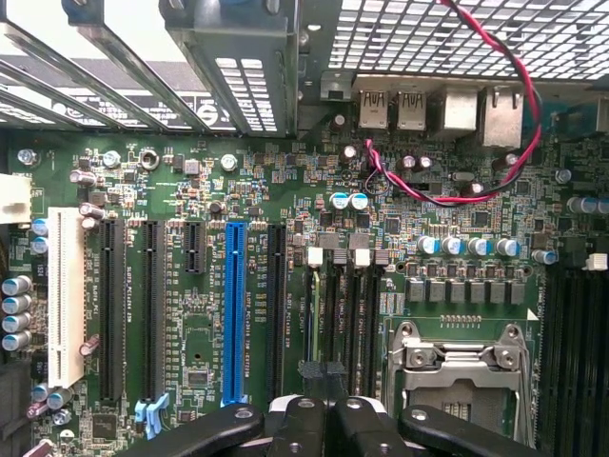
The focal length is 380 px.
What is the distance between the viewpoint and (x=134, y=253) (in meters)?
0.189

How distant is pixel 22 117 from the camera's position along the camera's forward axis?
16.4 centimetres

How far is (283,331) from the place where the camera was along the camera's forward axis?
7.44 inches

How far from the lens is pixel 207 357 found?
0.192 m

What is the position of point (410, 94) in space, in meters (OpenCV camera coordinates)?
(0.049, -0.063, 0.171)

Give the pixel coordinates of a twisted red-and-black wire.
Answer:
(524, 78)

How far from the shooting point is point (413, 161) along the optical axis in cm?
17.8

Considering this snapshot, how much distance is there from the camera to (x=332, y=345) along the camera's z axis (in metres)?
0.192

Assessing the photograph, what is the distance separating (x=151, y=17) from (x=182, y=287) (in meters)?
0.136

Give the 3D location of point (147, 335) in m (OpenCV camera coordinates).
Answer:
(-0.078, 0.051, 0.185)

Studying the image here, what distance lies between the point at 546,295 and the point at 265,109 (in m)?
0.171

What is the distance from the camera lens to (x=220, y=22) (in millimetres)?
78

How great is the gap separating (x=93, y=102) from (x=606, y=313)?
261mm

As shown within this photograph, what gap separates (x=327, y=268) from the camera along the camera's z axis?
18.8 cm

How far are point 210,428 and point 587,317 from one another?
20.2 centimetres
